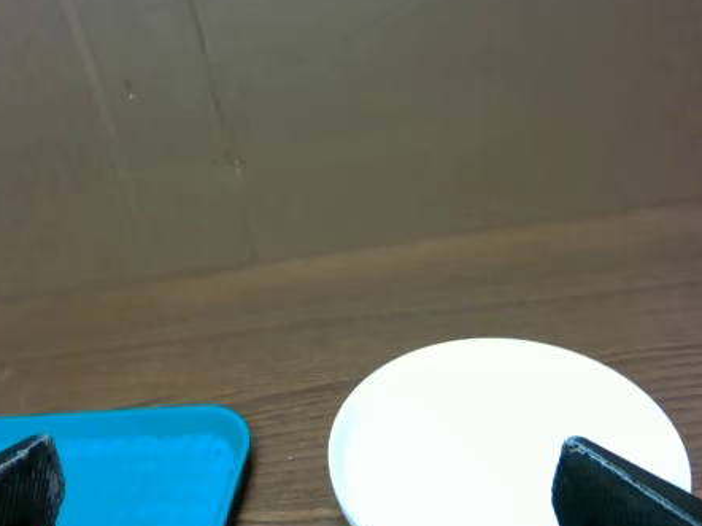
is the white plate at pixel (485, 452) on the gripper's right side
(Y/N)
Y
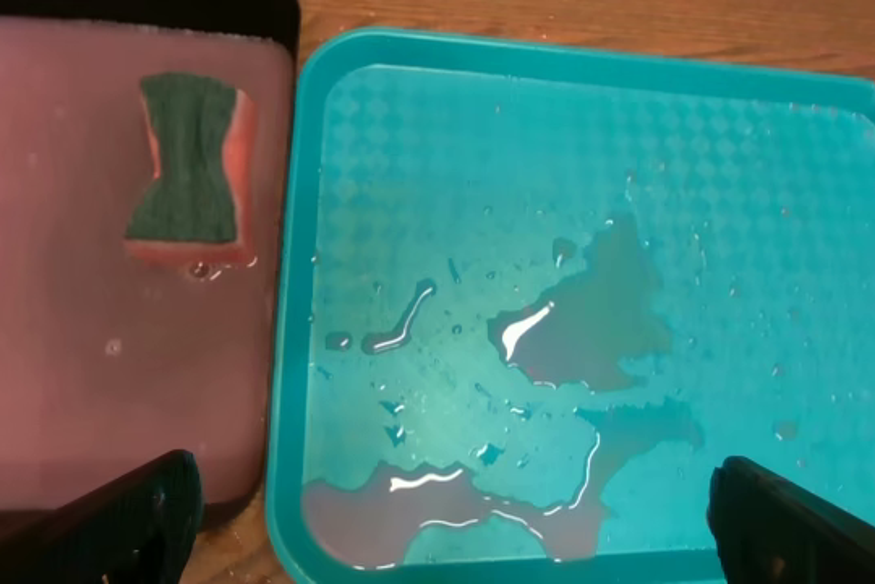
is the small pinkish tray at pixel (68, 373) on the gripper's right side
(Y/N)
N
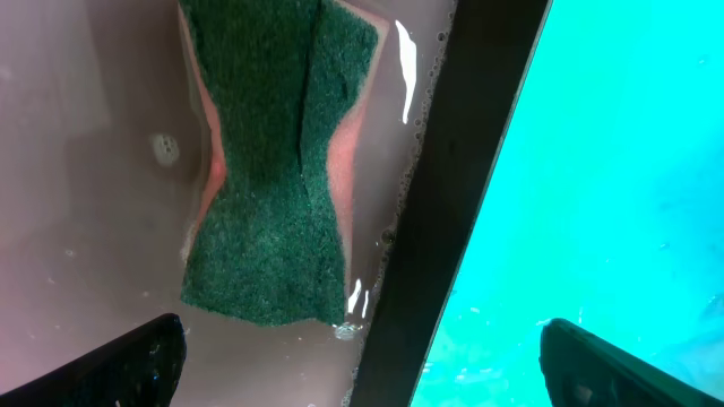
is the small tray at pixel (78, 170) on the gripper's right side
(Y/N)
N
